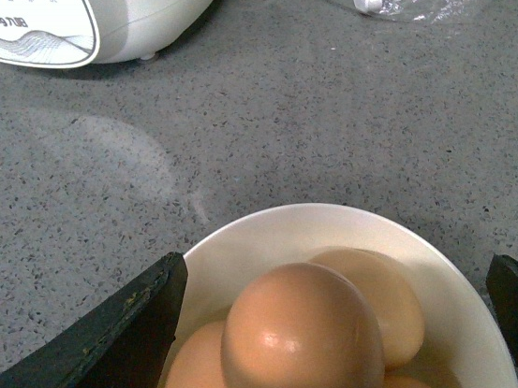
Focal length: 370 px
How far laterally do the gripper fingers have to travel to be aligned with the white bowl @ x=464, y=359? Right by 1.7 inches
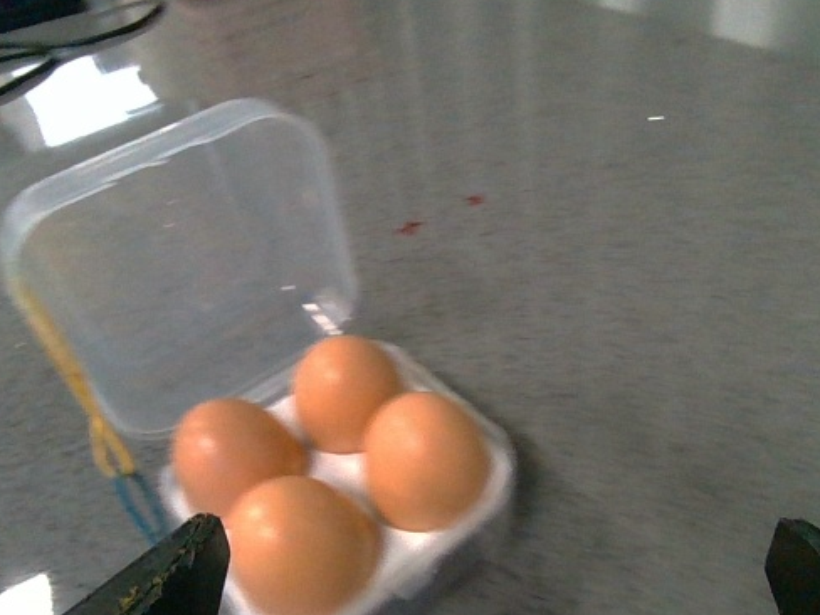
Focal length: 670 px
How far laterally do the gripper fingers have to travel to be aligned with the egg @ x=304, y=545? Left by 1.7 inches
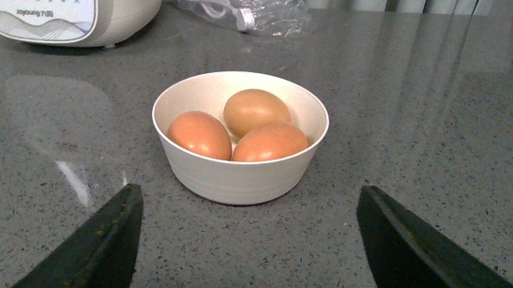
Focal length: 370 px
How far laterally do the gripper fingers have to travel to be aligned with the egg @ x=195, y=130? Left by 0.8 inches
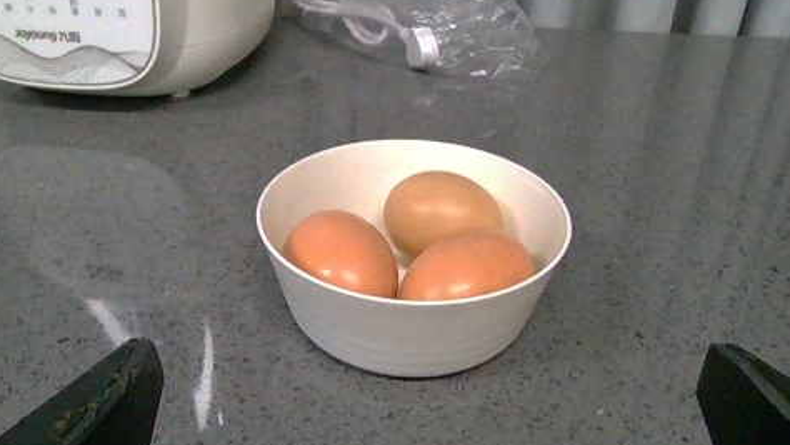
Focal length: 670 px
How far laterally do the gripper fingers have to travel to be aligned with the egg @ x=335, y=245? Left by 0.7 inches
